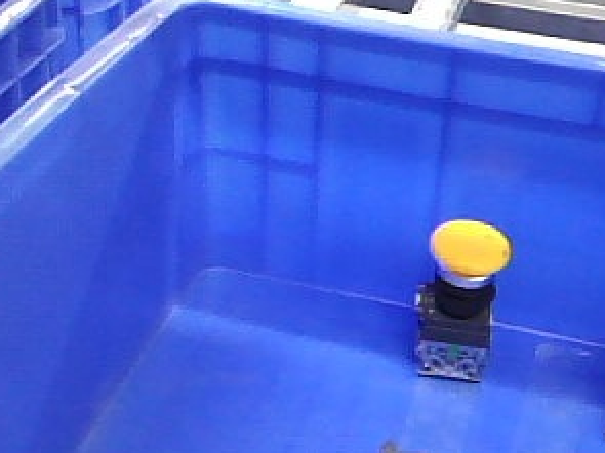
- Between the surface at (405, 298) and the surface at (534, 302), what's the distance? Measure in millimetres.
- Approx. 68 millimeters.
- How far into the scene is the surface at (394, 292), counting from the camera? Measure in millimetres.
- Approx. 523 millimeters.
- Please determine how far apart the surface at (210, 91) and the surface at (318, 85) are. Measure in millimetres.
- Approx. 56 millimeters.
- Would you say the surface at (534, 302) sits under 390 millimeters away from the camera? Reply YES or NO.
- NO.
